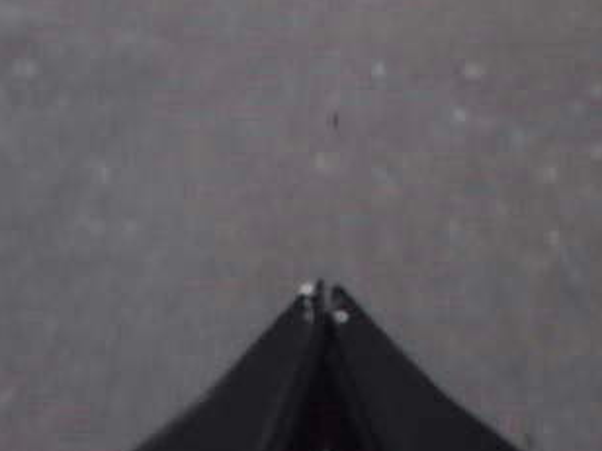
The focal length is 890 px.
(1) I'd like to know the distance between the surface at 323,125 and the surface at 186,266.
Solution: About 0.154 metres.
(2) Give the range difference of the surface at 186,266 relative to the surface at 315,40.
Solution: About -0.234 metres.
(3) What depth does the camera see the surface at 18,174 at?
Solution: About 0.467 metres.
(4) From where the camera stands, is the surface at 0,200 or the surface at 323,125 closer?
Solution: The surface at 0,200.
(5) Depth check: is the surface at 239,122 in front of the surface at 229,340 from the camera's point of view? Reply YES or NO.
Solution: NO.
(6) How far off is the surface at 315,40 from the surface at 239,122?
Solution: About 0.143 metres.
